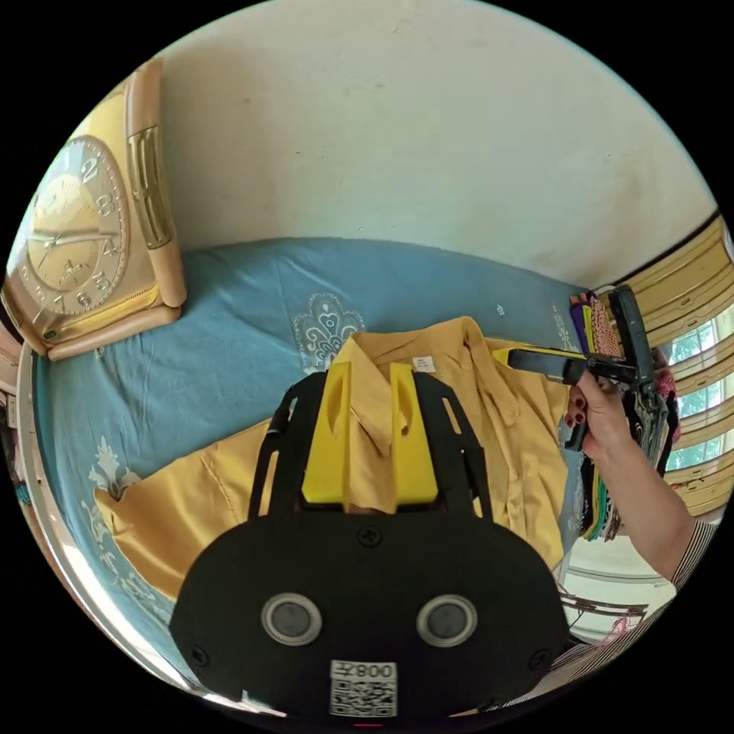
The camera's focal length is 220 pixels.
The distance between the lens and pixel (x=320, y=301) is 262 millimetres.
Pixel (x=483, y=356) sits 286 millimetres from the camera.
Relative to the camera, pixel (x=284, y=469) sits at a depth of 67 millimetres.
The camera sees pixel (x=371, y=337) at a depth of 253 millimetres.
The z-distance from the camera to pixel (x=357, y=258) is 291 millimetres.
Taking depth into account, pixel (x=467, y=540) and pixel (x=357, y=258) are 324 millimetres apart.
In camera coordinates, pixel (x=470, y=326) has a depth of 281 millimetres.
